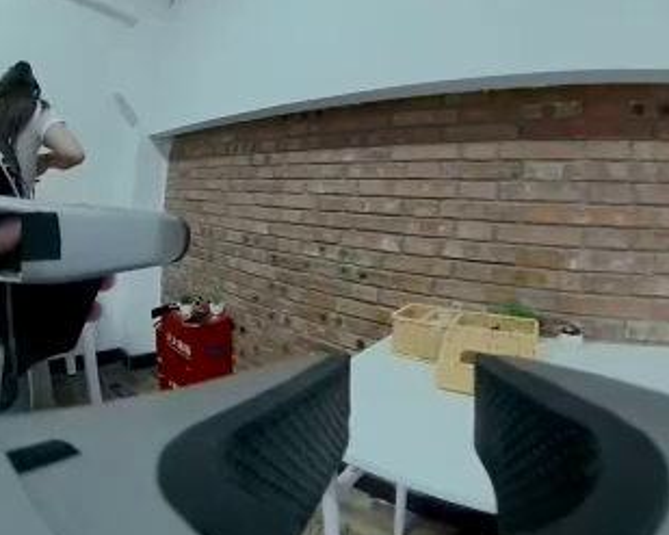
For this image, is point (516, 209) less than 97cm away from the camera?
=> Yes.
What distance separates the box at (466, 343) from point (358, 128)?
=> About 79.9cm.
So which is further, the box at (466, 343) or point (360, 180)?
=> Point (360, 180).
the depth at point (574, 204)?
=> About 67.7cm.
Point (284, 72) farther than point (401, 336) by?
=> About 35.9cm.
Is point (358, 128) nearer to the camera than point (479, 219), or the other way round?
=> Point (479, 219).
